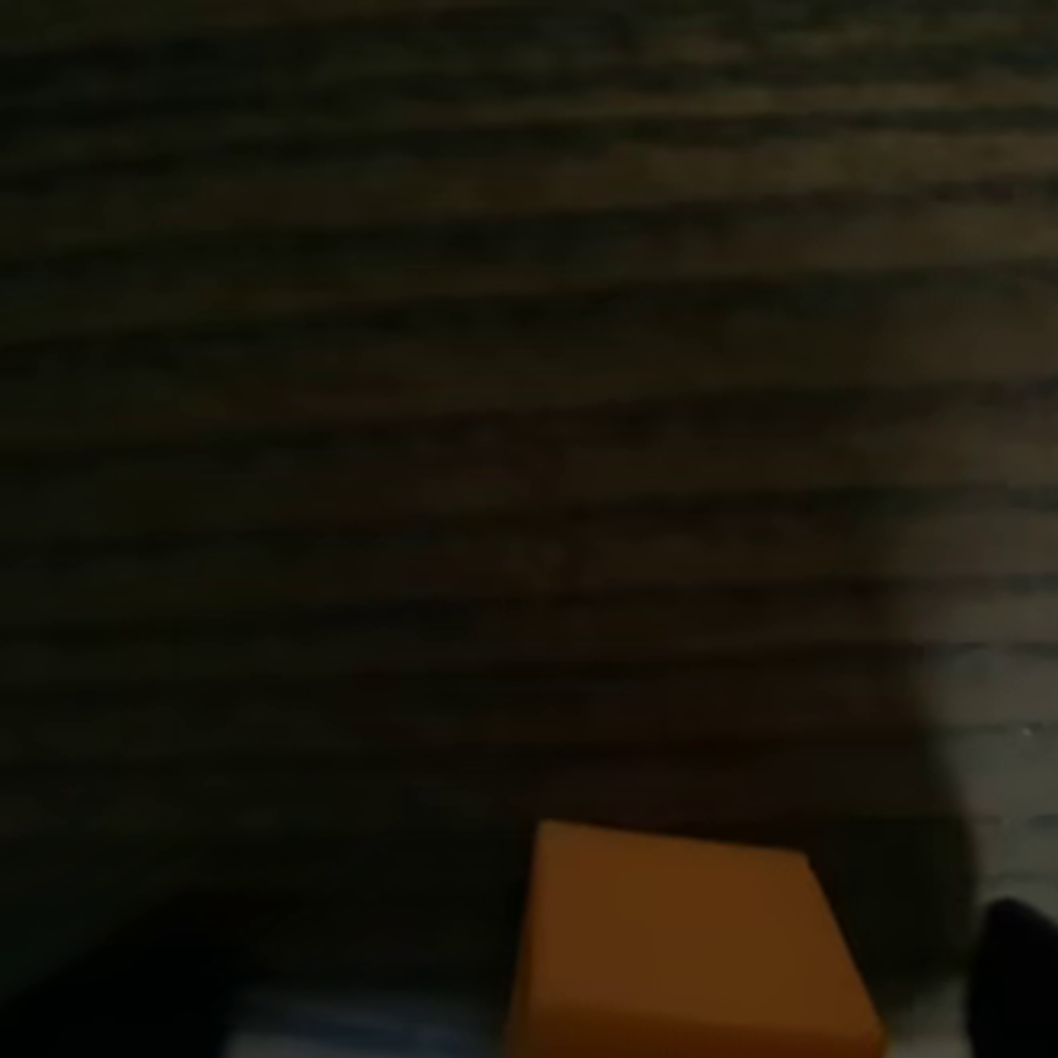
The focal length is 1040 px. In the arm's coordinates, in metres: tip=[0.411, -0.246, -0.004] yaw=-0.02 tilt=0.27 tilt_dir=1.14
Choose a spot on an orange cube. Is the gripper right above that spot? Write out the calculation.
Orange cube: at (695, 1034)
Spot straight below the gripper: (585, 932)
Gap right in the image ≈ 0.007 m
Gap up in the image ≈ 0.010 m (as if seen from straight overhead; perspective puts the point's pixel below the landing spot)
Image right, in the arm's axes = (cos(yaw), sin(yaw)) = (cos(-0.02), sin(-0.02)) = (1.000, -0.020)
Image up, in the arm's axes = (-sin(yaw), cos(yaw)) = (0.020, 1.000)
Move = gap right * image right + gap up * image up = 0.007 * (1.000, -0.020) + 0.010 * (0.020, 1.000) = (0.007, 0.010) m
Target = tip + move = (0.411, -0.246) + (0.007, 0.010) = (0.418, -0.236) m
Distance to move = sqrt(0.007^2 + 0.010^2) = 0.012 m
Lined up (within 0.02 m)? 0.012 < 0.02, so yes
